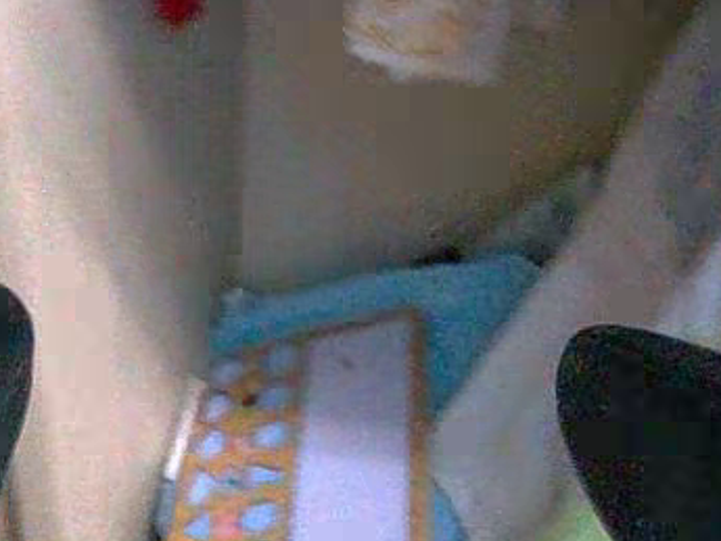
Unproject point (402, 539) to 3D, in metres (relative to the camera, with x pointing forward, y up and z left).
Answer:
(0.577, -0.182, -0.027)

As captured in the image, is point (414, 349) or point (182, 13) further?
point (414, 349)

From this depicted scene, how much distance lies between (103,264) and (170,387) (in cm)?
20.2

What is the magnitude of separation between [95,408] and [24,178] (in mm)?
195

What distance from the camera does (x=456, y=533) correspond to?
0.573 meters

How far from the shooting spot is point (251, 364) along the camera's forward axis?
75.9 cm

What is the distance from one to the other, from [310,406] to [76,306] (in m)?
0.253

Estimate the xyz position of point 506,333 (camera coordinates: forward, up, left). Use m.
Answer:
(0.608, -0.044, -0.099)

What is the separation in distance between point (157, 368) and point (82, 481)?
12.4 cm

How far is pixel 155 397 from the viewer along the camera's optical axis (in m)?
0.663

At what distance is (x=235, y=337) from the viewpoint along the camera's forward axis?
2.572 ft

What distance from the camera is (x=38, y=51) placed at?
40.1 cm

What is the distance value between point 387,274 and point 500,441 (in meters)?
0.221

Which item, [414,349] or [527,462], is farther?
[414,349]

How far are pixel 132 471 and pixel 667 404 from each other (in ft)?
1.996

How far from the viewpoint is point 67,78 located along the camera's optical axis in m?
0.433

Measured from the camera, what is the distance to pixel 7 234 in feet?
1.362

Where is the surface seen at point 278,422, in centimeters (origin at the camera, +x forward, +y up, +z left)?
(69.5, -12.6, 6.8)

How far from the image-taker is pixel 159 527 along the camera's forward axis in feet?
2.251

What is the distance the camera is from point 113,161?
50.4cm
